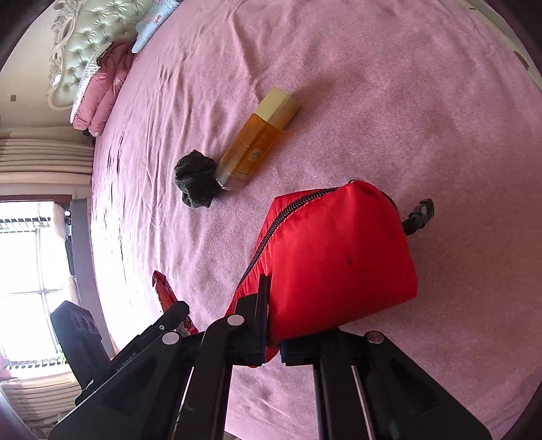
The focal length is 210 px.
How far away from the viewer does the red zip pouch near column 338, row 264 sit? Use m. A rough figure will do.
0.08 m
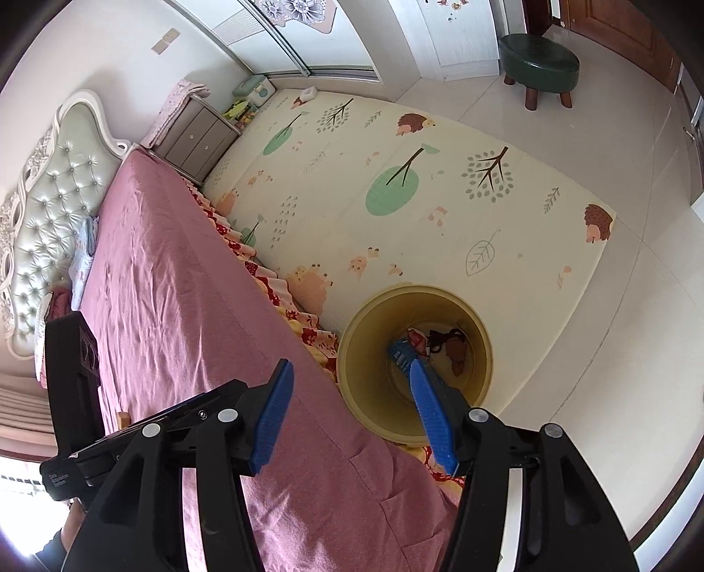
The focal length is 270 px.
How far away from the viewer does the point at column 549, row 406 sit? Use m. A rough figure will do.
0.53 m
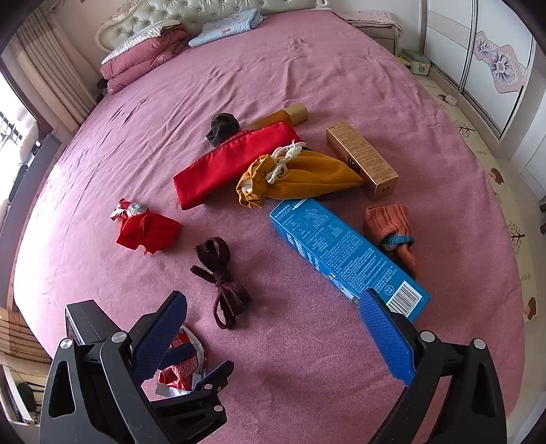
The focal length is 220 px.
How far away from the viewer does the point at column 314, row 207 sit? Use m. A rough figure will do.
0.22 m
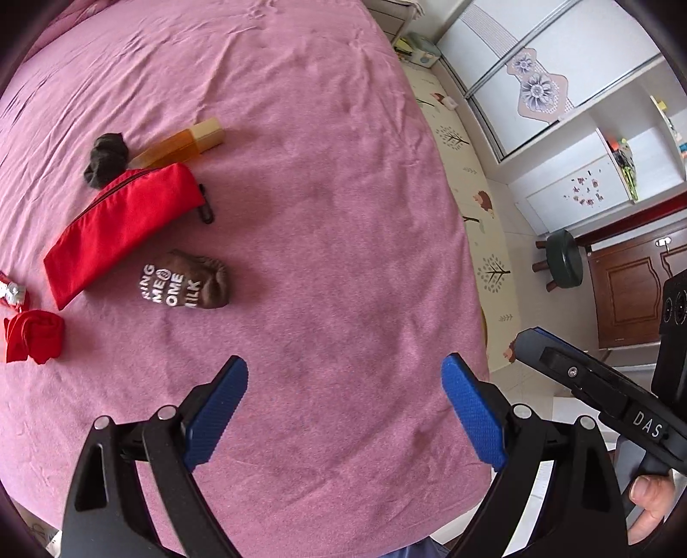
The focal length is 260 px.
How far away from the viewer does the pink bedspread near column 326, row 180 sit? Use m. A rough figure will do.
0.29 m
